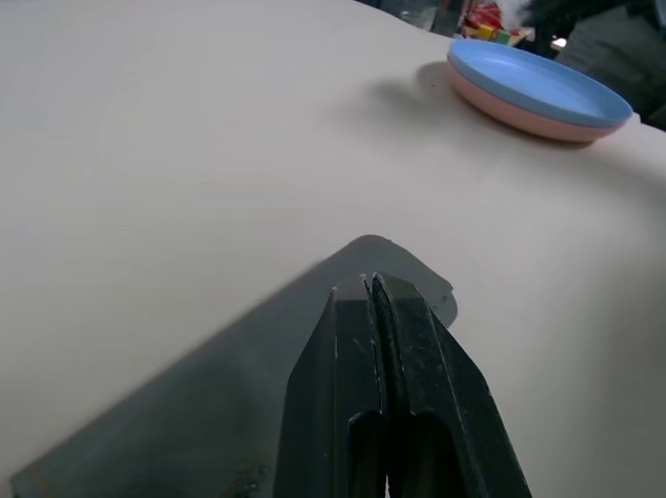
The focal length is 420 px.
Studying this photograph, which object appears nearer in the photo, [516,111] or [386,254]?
[386,254]

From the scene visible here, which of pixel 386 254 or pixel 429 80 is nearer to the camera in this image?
pixel 386 254

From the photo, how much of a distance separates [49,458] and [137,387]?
31mm

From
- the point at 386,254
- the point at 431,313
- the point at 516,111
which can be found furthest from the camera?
the point at 516,111

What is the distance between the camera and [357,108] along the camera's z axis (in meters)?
0.350

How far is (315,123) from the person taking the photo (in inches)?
12.44

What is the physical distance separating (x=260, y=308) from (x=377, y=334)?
10.4 cm

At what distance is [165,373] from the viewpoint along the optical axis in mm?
141

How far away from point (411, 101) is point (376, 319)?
0.348 m

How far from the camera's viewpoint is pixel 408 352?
6.5 cm

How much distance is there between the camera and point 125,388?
14.3 centimetres

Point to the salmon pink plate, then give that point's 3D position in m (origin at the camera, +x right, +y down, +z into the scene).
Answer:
[521,111], at (0.158, -0.116, 0.348)

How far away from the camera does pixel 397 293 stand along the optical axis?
7.7 centimetres

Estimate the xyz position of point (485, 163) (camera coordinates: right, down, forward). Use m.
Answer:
(0.119, -0.067, 0.325)

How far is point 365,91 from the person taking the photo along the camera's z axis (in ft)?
1.246

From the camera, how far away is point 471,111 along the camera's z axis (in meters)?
0.392

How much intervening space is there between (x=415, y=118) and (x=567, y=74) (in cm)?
23.2

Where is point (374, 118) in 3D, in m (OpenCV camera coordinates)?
(0.034, -0.108, 0.343)
